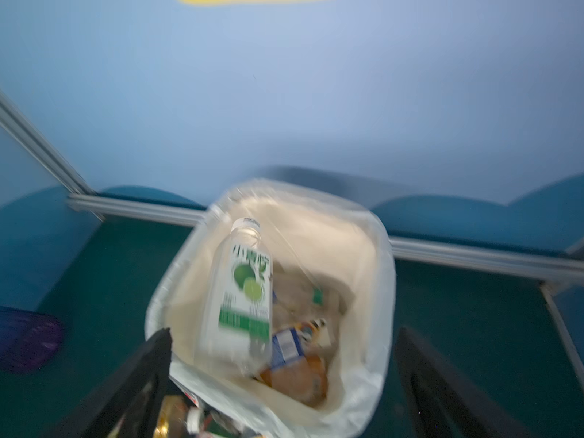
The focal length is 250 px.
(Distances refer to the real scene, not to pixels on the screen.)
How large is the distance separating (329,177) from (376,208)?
12.2 cm

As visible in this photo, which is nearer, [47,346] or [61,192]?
[47,346]

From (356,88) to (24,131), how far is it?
28.42 inches

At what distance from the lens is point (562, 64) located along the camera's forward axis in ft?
0.923

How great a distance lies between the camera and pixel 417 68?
1.014 ft

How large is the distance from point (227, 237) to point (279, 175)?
19.8 centimetres

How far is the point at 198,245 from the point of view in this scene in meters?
0.317

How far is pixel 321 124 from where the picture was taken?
0.392 meters

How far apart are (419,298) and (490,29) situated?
0.459m

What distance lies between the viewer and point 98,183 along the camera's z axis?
661mm

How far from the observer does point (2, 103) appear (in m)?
0.473

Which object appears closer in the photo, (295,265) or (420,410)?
(420,410)

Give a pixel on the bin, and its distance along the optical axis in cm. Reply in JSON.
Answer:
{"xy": [382, 303], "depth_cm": 26.6}

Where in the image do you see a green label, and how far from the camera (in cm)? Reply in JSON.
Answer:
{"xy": [242, 296], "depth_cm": 31.1}

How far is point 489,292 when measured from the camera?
556mm

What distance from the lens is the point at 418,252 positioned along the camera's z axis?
544 millimetres

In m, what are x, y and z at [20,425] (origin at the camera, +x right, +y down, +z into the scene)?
(-0.517, 0.366, 0.465)

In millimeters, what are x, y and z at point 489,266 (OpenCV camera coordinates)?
(399, 89, 528)

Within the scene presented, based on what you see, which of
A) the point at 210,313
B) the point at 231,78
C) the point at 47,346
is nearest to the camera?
the point at 210,313
